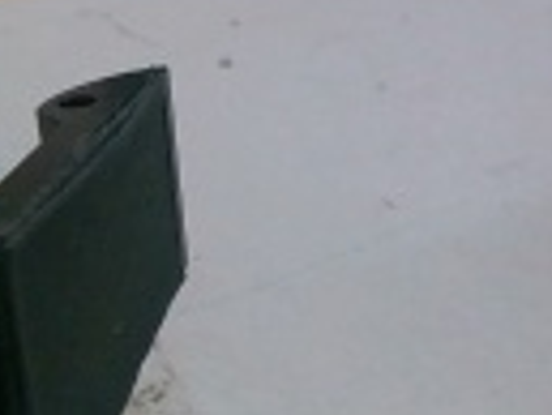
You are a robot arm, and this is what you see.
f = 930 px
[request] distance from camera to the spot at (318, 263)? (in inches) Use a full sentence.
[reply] The spot at (318, 263) appears at a camera distance of 10.1 inches.
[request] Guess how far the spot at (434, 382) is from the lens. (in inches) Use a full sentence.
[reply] Seen from the camera, the spot at (434, 382) lies at a depth of 8.7 inches.
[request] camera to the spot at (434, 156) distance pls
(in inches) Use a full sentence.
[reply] Relative to the camera, the spot at (434, 156) sits at a depth of 11.7 inches.
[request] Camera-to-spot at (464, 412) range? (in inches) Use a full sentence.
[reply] In this image, the depth of the spot at (464, 412) is roughly 8.4 inches.
